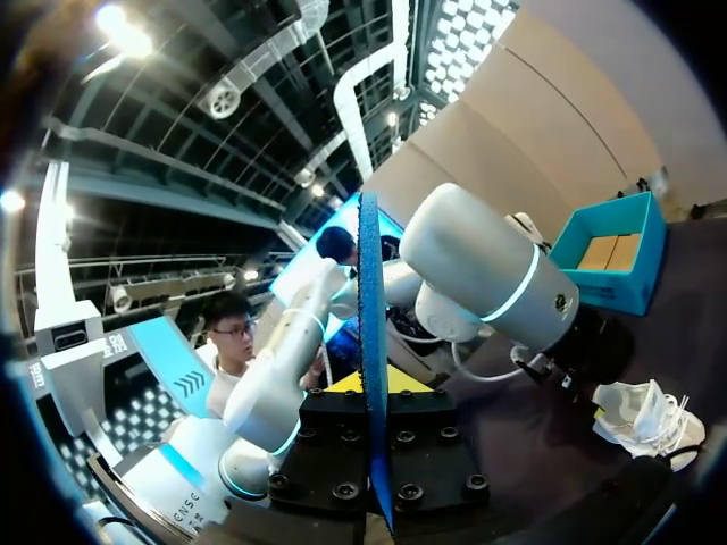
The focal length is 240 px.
Estimate how far pixel x=395, y=360 lies from pixel x=470, y=85 in the physical scene. (in meters)

2.77 m.

How far is pixel x=565, y=199 away from pixel x=306, y=86 in meters?

6.82 m.

I want to know how far pixel x=306, y=86 is from the camera. (in meters)

4.89 m.

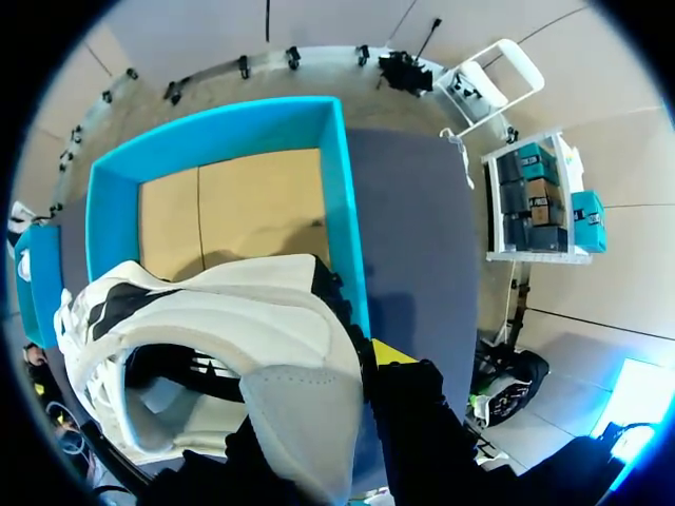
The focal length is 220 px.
Estimate how far pixel x=392, y=180 lies from pixel x=542, y=274 in the physical scene. (in meters)

1.73 m.

How far is pixel x=179, y=275 away from pixel x=469, y=268 in meters?

0.56 m.

I want to know how far pixel x=392, y=180 is from the camera. (in meters)

0.38 m.

